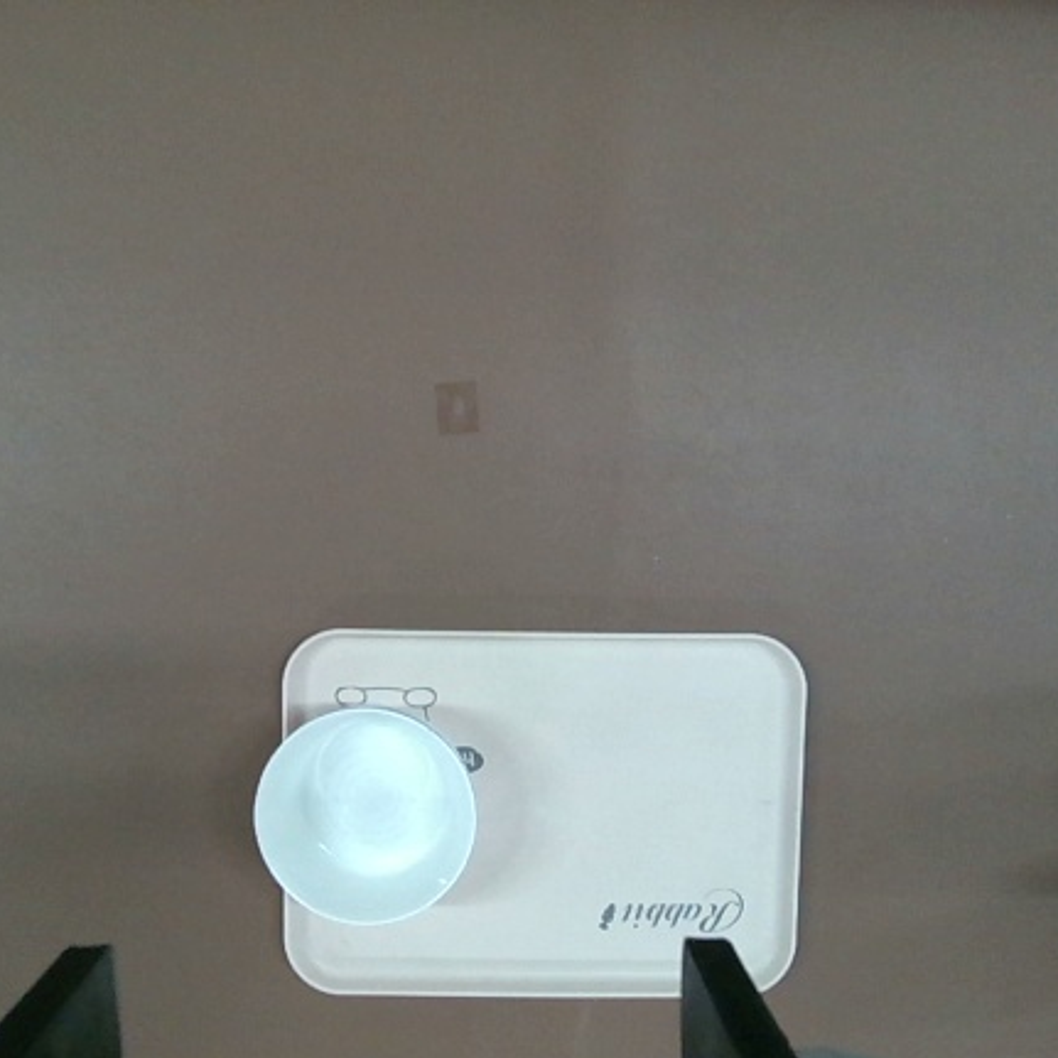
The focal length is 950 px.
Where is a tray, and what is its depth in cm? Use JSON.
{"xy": [634, 759], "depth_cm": 56.3}
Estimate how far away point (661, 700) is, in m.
0.561
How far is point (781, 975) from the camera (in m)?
0.572
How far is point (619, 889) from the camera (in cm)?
56.9
